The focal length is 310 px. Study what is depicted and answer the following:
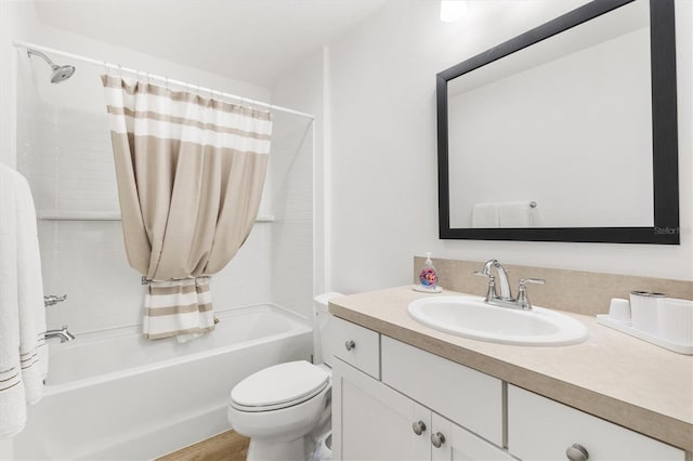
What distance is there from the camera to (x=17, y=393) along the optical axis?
772 mm

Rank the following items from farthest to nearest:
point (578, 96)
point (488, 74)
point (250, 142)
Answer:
point (250, 142) → point (488, 74) → point (578, 96)

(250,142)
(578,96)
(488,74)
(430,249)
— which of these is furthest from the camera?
(250,142)

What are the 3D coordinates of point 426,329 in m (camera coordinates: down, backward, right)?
(0.27, -0.86, 0.22)

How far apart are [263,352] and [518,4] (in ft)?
7.03

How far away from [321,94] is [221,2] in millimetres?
763

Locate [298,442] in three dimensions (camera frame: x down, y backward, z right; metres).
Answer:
(1.03, -1.52, -0.24)

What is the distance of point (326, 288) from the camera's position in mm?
2156

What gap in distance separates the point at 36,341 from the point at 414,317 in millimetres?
1095

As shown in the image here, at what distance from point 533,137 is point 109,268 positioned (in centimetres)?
263

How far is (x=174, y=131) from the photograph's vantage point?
5.99ft

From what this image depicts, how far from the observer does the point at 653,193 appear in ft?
2.89

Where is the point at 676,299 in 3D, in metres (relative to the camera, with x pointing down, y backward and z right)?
(0.18, -0.82, 0.87)

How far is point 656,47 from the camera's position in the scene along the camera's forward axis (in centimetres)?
87

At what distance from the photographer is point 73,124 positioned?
6.83 ft

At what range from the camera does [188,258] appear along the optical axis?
1.93m

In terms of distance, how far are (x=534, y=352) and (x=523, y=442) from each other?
18 cm

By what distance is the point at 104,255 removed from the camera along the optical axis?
2156 millimetres

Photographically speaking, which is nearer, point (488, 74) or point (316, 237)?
point (488, 74)

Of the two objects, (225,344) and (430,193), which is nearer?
(430,193)

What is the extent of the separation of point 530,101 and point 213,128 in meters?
1.70

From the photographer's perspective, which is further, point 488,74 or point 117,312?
point 117,312

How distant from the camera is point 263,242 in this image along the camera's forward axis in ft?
9.36
